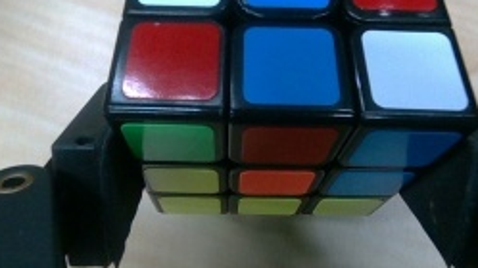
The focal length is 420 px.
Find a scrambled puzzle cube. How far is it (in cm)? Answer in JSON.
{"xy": [290, 98], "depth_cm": 6.0}
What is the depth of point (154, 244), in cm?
13.3
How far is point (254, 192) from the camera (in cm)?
8.4
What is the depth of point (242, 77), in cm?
6.1
